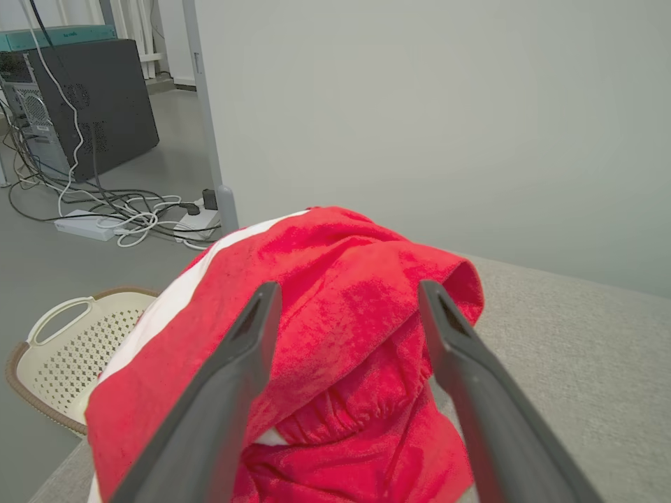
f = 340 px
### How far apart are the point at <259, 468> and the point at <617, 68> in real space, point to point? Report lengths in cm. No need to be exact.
approximately 62 centimeters

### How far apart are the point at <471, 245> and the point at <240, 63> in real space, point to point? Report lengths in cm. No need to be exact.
approximately 55 centimeters

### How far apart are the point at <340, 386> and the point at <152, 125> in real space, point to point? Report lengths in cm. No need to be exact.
approximately 171 centimeters

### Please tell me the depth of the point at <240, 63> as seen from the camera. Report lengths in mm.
approximately 653 millimeters

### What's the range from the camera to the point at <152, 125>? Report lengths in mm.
approximately 1538 millimeters

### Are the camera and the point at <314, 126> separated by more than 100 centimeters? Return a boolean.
false

